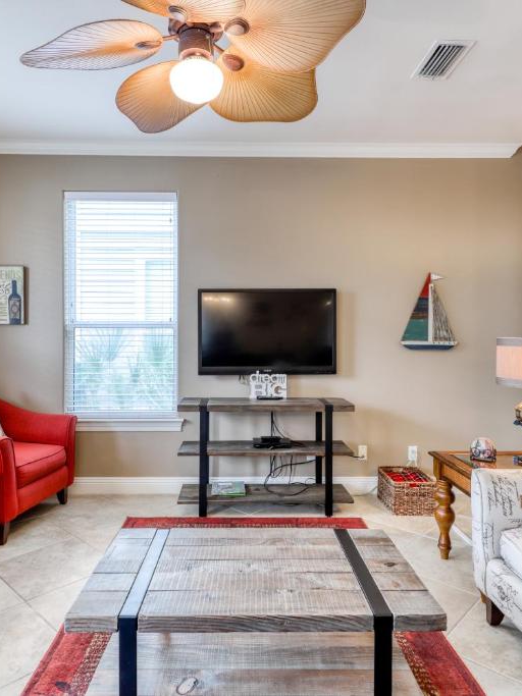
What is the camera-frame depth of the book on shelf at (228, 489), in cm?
333.8
